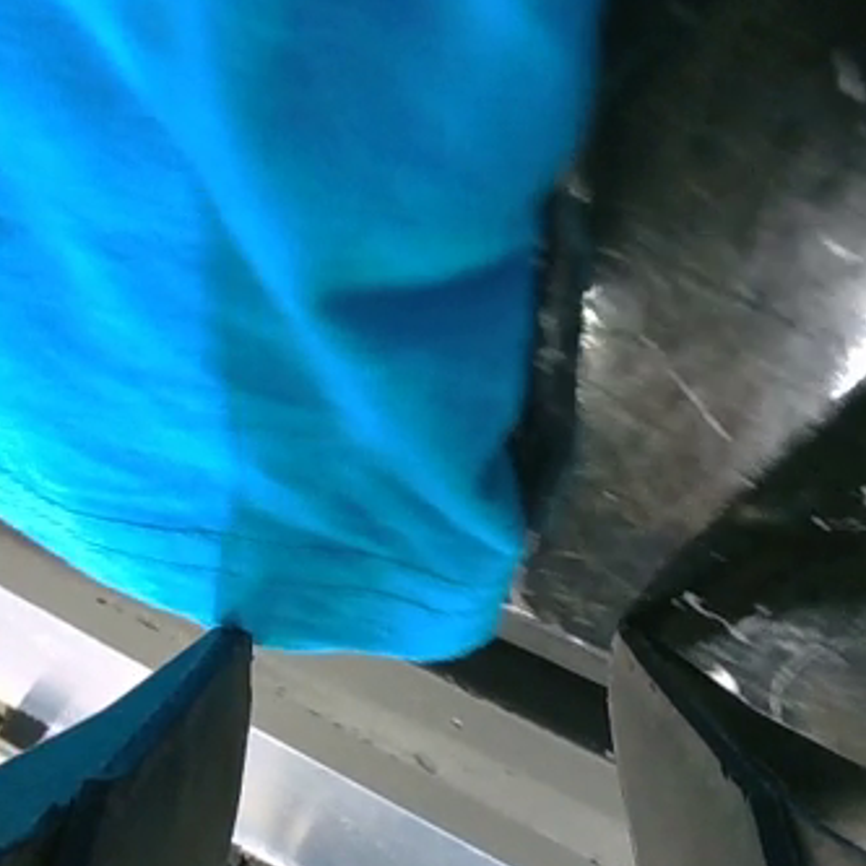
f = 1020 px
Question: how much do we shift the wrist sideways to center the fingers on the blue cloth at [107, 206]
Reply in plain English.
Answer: Roughly 2.9 centimetres left for the blue cloth.

